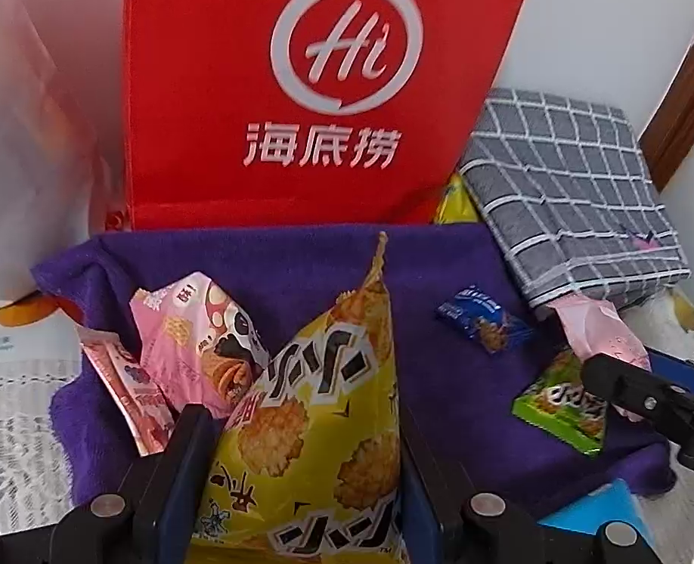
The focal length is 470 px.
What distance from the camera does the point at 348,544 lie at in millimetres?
88

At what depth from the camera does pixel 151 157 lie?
22.6 centimetres

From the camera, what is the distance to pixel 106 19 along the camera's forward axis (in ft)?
0.786

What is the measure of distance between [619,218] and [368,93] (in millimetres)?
338

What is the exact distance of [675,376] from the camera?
0.190 meters

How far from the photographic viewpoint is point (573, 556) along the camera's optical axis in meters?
0.068

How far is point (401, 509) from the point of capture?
0.305ft

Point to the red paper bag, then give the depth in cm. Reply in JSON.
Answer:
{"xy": [304, 23], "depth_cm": 20.1}

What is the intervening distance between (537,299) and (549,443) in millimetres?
102

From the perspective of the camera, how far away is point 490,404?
0.901 ft

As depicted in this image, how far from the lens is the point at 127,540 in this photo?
0.067 m

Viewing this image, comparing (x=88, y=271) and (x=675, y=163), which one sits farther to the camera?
(x=675, y=163)

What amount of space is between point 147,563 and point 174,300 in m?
0.150

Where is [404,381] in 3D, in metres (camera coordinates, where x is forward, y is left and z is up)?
(0.270, -0.035, -0.058)

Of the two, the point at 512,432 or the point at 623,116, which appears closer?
the point at 512,432

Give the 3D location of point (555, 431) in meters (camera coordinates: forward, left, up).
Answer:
(0.266, -0.135, -0.093)

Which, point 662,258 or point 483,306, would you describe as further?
point 662,258

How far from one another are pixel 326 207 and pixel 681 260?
447 millimetres
